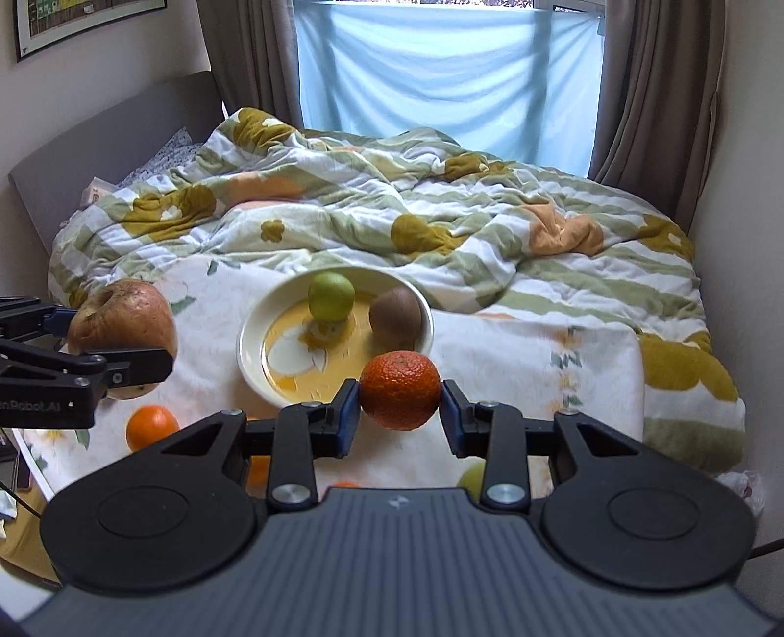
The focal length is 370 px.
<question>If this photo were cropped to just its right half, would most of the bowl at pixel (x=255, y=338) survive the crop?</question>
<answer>No.</answer>
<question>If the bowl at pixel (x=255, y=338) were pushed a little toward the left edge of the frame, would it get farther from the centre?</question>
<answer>Yes.</answer>
